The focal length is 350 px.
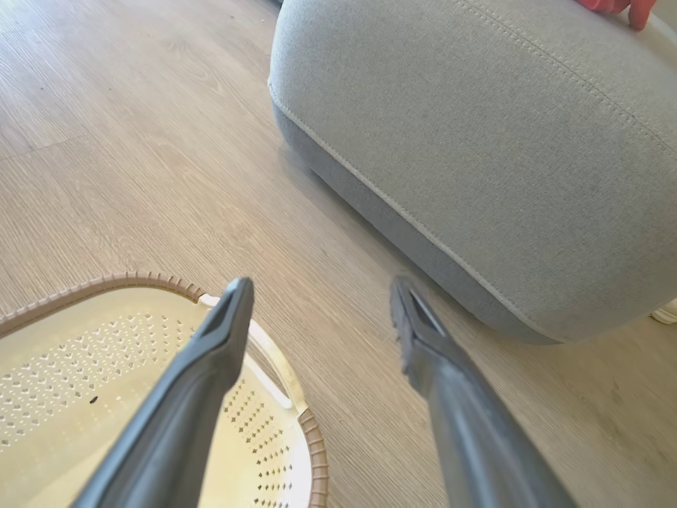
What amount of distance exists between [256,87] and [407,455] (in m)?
0.70

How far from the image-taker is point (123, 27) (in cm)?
65.8

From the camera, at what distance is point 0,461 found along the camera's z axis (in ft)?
0.86

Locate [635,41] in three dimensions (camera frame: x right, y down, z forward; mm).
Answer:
(299, -215, 331)

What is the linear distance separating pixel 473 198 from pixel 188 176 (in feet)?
1.33

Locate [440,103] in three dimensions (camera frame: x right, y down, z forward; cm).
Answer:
(10.6, -15.8, 35.6)

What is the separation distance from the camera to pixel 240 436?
0.33m

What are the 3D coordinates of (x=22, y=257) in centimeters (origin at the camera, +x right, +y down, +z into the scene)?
(-36.0, 0.4, 37.5)

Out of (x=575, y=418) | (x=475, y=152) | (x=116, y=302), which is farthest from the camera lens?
(x=575, y=418)

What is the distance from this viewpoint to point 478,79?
1.080ft

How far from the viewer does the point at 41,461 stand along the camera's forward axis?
11.11 inches

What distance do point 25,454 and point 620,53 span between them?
63.4cm

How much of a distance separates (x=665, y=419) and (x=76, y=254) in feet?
3.06

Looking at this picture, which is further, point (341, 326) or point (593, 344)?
point (593, 344)

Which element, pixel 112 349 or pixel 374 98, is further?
pixel 374 98

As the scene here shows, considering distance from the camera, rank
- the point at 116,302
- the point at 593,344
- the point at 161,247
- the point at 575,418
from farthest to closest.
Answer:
the point at 593,344 → the point at 575,418 → the point at 161,247 → the point at 116,302

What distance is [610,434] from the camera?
520 mm

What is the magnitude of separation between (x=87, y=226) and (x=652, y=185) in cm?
60.3

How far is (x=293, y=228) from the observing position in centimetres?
52.9

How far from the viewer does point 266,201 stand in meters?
0.54

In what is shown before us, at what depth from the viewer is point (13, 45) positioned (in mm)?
534

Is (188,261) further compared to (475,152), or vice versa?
(188,261)
